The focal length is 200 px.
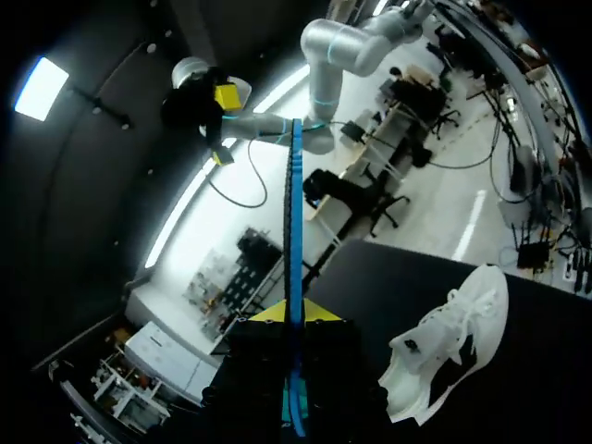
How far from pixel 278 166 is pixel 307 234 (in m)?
1.249

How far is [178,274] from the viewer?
3144mm

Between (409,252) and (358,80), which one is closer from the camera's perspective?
(409,252)

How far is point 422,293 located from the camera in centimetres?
33.0

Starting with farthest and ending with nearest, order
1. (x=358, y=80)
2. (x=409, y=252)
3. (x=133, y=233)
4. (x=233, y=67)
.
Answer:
(x=358, y=80) > (x=133, y=233) > (x=233, y=67) > (x=409, y=252)

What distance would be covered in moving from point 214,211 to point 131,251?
1878 millimetres

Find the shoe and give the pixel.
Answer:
(449, 343)

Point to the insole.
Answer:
(294, 223)

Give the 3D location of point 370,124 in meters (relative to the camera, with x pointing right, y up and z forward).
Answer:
(1.318, 1.836, 2.979)

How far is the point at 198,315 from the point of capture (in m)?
3.158

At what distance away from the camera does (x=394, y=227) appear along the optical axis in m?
2.036

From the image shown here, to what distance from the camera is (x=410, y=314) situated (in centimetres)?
32.4

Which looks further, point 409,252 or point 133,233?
point 133,233

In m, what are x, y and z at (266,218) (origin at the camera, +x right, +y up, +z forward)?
(-0.491, 0.135, 3.182)

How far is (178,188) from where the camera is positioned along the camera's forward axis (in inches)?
111.44

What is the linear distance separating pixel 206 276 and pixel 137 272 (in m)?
1.428

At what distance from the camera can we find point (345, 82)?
316.3 centimetres

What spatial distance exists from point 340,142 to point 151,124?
3098mm

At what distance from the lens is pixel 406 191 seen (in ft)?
7.425
